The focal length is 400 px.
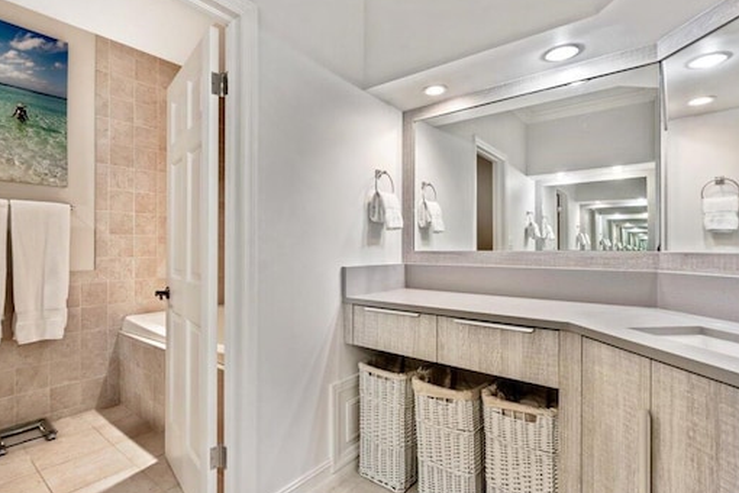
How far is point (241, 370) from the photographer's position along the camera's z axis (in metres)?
1.51

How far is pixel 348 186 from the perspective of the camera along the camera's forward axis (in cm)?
200

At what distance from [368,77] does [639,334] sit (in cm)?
174

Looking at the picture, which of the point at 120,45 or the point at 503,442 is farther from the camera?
the point at 120,45

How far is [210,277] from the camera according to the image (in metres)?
1.53

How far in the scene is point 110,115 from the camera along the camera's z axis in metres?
2.79

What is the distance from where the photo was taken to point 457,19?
186cm

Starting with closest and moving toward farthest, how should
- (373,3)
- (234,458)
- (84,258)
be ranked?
(234,458), (373,3), (84,258)

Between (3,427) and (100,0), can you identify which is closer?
(100,0)

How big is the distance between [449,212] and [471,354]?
0.95m

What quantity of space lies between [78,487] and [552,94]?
2.95m

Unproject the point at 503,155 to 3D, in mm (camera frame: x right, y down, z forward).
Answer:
(720, -491, 2159)

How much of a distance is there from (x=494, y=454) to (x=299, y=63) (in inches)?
71.7

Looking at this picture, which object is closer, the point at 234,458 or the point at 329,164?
the point at 234,458

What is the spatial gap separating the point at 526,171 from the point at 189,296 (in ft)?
5.75

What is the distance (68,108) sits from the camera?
2.56 m

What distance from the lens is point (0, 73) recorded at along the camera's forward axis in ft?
7.40

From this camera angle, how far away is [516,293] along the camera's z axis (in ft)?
6.76

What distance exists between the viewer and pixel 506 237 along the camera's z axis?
83.9 inches

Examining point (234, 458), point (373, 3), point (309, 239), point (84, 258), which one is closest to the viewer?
point (234, 458)

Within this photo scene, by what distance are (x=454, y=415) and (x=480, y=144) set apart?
55.6 inches

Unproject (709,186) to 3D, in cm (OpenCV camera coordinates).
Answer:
(130, -23, 156)

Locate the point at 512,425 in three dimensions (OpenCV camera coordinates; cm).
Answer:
(54, 68, 153)
